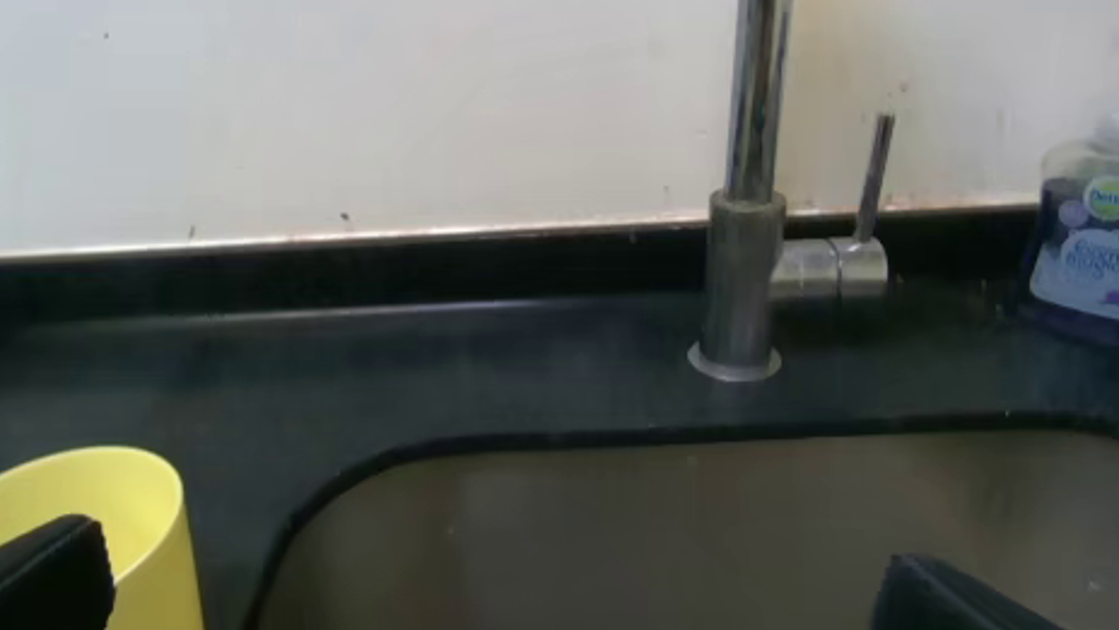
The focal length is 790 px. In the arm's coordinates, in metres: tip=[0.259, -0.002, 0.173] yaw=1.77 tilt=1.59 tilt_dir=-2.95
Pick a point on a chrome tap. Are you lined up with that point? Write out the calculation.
Chrome tap: pixel (760, 146)
Going straight down, the gripper lands: below the picture
Offset right in the picture ≈ 0.120 m
Offset up in the picture ≈ 0.294 m
Picture right, in the arm's axes = (cos(yaw), sin(yaw)) = (cos(1.77), sin(1.77)) = (-0.198, 0.980)
Picture up, in the arm's axes = (-sin(yaw), cos(yaw)) = (-0.980, -0.198)
Move = offset right × picture right + offset up × picture up = 0.120 × (-0.198, 0.980) + 0.294 × (-0.980, -0.198) = (-0.312, 0.059) m
New position = tip + move = (0.259, -0.002) + (-0.312, 0.059) = (-0.053, 0.057) m
Length of the move = √((-0.312)² + 0.059²) = 0.318 m
Lined up (within 0.02 m)? 0.318 ≥ 0.02, so no
